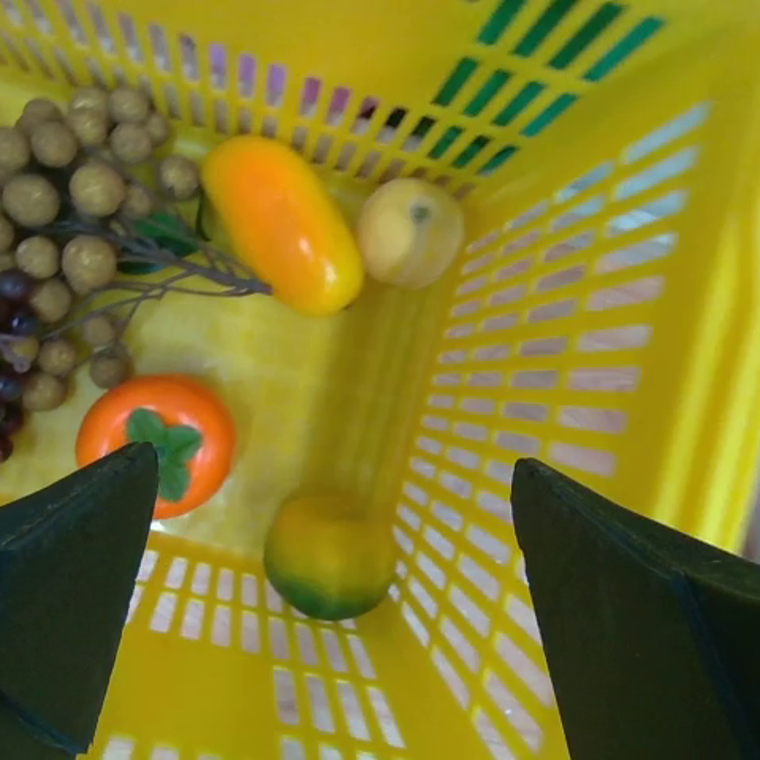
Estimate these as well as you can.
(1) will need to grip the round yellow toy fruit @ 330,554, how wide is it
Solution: 72 mm
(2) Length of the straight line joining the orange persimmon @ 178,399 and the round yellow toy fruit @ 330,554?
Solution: 117 mm
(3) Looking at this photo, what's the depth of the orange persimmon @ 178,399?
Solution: 337 mm
